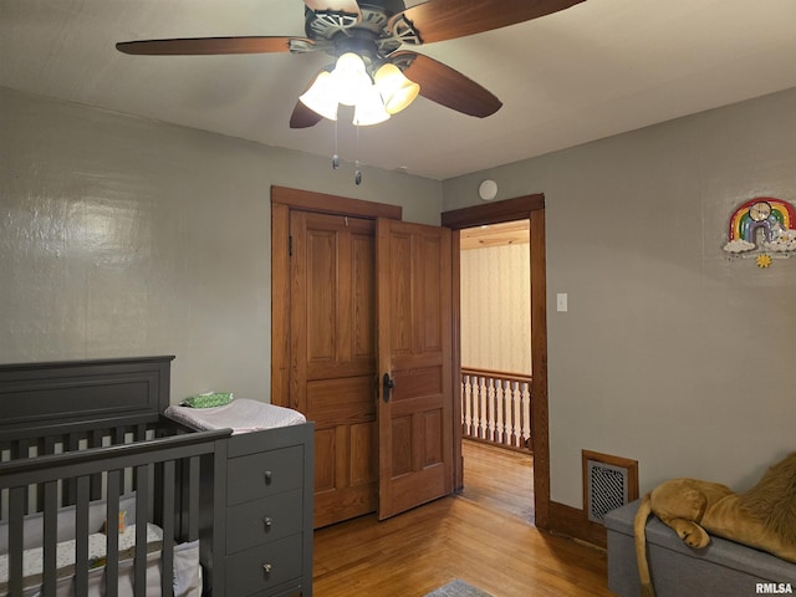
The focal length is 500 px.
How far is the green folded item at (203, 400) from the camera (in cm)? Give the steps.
Opposite edges: (178, 404), (234, 397)
True size: about 28.0 cm
Size in the image = sqrt((234 - 178)^2 + (404 - 397)^2) = 56 px
Distance from the camera = focal length * true size / size in the image = 500 * 28.0 / 56 = 250.0 cm
